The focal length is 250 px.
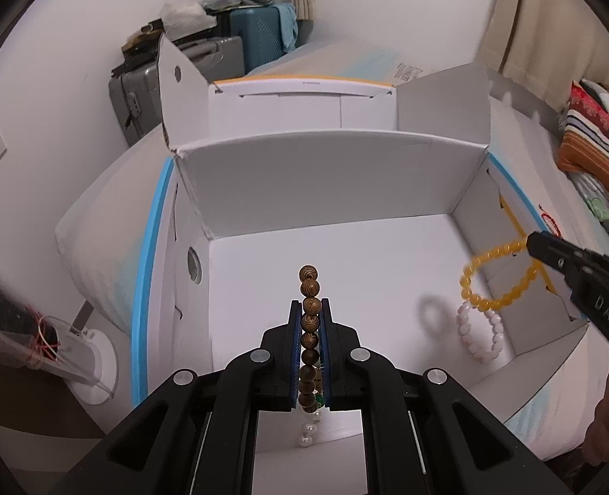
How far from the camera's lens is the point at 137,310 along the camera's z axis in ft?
0.334

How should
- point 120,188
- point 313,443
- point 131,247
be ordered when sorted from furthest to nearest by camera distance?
1. point 120,188
2. point 131,247
3. point 313,443

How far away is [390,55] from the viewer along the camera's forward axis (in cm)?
83.8

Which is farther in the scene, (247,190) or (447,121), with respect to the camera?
(447,121)

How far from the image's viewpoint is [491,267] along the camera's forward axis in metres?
0.244

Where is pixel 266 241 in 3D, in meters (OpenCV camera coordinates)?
(-0.042, -0.006, 0.270)

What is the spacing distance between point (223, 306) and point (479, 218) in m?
0.319

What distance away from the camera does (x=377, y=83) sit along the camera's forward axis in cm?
38.2

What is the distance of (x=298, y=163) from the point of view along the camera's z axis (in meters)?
0.211

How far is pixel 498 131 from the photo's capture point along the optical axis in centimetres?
58.0

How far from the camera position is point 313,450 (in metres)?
0.152

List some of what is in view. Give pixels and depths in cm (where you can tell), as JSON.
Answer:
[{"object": "open white box", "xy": [331, 175], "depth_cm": 22.8}, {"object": "pale pink bracelet", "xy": [481, 331]}, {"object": "wooden bead bracelet", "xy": [309, 308]}, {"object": "white pearl strand", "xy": [308, 428]}]

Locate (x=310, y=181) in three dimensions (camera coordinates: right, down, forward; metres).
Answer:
(0.005, -0.063, 0.230)

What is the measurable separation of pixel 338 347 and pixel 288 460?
150 millimetres

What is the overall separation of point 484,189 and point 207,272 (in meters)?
0.335

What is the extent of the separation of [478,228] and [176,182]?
33.9 cm

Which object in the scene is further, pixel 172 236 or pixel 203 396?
pixel 172 236

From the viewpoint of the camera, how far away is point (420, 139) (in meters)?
0.206
